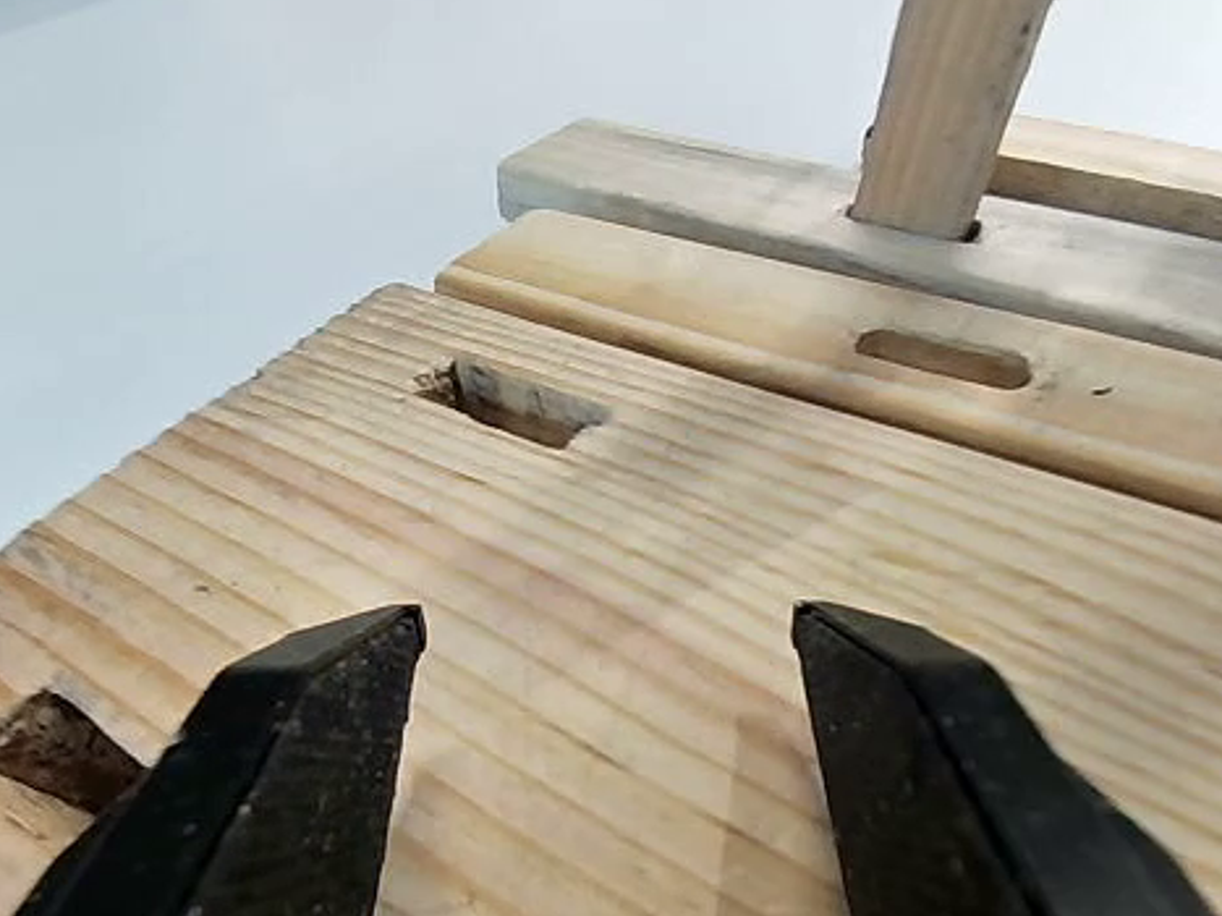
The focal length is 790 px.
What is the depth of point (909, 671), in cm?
7.5
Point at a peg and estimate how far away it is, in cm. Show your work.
Pixel: (977, 53)
Edges: (895, 32), (1024, 75)
Apparent size = sqrt((1024 - 895)**2 + (75 - 32)**2) = 136 px
Physical size ~ 2.7 cm
Distance = focal length * physical size / apparent size = 790 * 2.7 / 136 = 15.7 cm
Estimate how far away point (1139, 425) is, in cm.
13.5
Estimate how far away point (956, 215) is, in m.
0.177
